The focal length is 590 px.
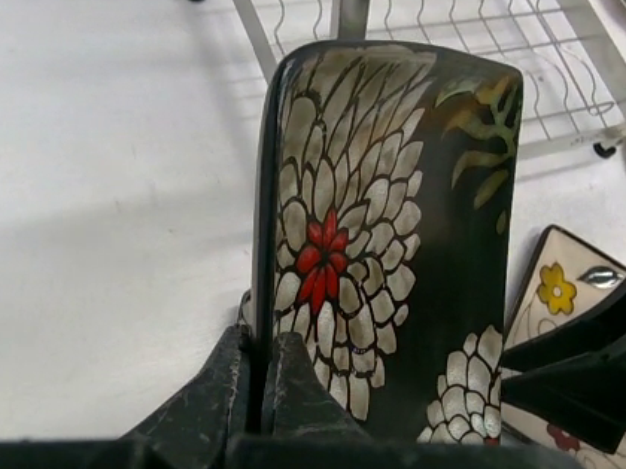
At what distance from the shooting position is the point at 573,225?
0.60 m

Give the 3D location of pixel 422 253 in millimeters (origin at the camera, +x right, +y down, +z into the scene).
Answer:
(39, 7, 212)

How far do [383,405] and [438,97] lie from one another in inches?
4.23

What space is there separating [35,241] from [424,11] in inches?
18.71

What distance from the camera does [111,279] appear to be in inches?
17.69

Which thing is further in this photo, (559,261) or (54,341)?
(559,261)

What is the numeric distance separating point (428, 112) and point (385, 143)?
0.068 ft

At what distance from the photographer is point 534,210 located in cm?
59.7

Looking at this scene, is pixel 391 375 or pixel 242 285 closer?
pixel 391 375

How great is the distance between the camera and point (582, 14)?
26.20 inches

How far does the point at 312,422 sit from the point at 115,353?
0.38m

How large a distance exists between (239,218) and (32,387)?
0.21 m

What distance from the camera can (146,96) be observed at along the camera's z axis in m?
0.53

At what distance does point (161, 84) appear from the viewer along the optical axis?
0.54 meters

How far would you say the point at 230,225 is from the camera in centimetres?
49.7

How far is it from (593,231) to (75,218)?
498 mm

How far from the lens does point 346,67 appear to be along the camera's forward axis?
0.16 metres

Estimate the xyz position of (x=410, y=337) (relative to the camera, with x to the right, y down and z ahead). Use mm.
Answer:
(36, 38, 217)

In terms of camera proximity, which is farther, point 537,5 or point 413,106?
point 537,5

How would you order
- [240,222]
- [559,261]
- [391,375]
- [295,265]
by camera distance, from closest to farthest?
[295,265] < [391,375] < [240,222] < [559,261]

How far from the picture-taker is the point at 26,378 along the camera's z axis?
15.83 inches

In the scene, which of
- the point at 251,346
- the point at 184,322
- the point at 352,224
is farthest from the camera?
the point at 184,322

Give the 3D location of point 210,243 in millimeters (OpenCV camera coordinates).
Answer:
(-85, 8, 485)
